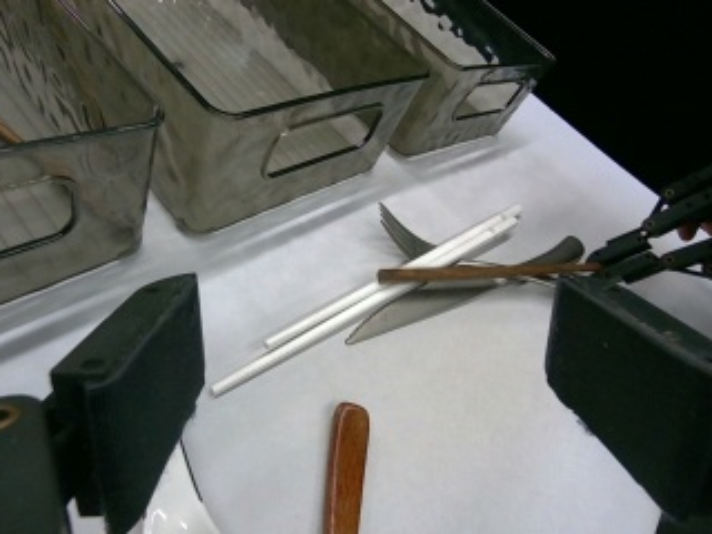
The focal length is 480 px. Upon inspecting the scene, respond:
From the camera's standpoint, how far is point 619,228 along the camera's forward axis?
429mm

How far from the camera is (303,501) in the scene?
0.18 m

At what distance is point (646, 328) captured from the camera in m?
0.08

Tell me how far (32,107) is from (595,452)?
0.35m

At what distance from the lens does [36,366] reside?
0.17 metres

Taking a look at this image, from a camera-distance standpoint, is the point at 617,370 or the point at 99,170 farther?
the point at 99,170

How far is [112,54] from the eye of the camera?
0.594 feet

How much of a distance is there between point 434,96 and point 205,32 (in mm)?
179

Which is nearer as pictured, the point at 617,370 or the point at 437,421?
the point at 617,370

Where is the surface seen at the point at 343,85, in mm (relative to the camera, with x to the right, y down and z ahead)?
(-9, -124, 329)

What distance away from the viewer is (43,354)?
17.7cm

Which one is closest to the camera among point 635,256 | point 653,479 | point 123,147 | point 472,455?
point 653,479

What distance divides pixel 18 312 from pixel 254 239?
0.11m

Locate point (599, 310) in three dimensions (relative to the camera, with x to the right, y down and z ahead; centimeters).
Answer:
(4.2, 0.7, 8.4)

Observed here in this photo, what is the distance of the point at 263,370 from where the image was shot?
210 millimetres

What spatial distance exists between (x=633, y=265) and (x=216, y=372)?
27.6cm

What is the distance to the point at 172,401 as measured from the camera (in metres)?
0.08
